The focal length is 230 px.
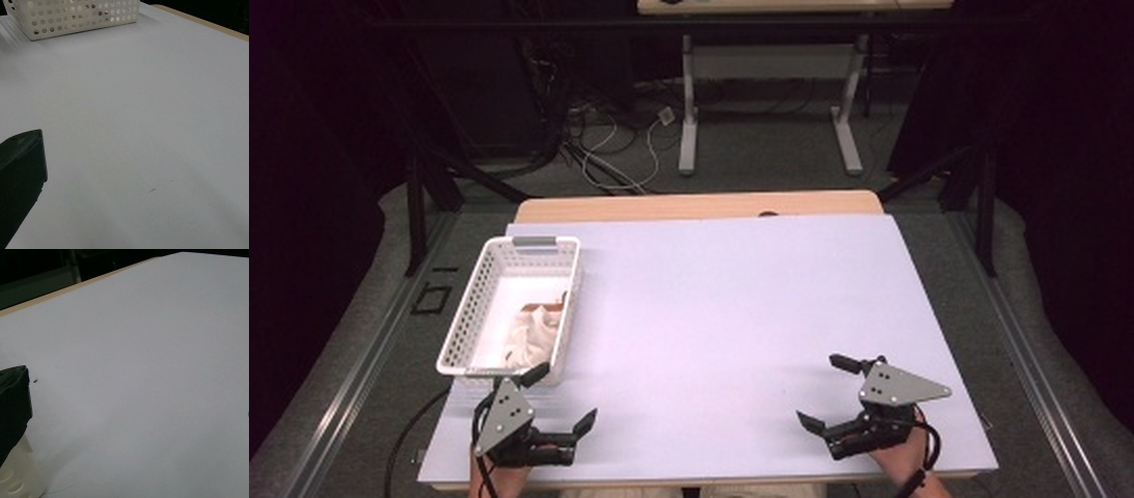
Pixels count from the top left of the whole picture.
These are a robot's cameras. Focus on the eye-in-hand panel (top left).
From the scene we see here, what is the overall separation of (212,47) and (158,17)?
7.72 inches

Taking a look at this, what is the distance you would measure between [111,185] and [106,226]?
35mm

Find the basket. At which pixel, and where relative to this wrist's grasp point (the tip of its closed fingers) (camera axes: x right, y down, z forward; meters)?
[76, 16], offset (-0.103, -0.208, 0.310)

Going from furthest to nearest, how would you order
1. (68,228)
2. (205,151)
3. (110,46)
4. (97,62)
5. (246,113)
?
(110,46)
(97,62)
(246,113)
(205,151)
(68,228)

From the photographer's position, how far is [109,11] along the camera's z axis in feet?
1.484

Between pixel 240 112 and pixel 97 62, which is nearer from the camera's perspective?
pixel 240 112

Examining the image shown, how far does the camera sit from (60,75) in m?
0.322

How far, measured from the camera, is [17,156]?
70mm

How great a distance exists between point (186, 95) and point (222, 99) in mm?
46

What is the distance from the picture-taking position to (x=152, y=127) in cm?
24.2

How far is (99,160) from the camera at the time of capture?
0.679ft

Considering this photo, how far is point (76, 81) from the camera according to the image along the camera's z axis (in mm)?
310

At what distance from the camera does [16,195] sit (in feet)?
0.227

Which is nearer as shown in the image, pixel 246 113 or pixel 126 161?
pixel 126 161

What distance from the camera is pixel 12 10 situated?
43.8 centimetres

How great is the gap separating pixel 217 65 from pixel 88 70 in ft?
0.667

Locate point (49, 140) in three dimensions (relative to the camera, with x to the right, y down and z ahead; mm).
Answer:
(-73, 16, 225)

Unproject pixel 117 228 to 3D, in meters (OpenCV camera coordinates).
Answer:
(-0.005, 0.074, 0.159)
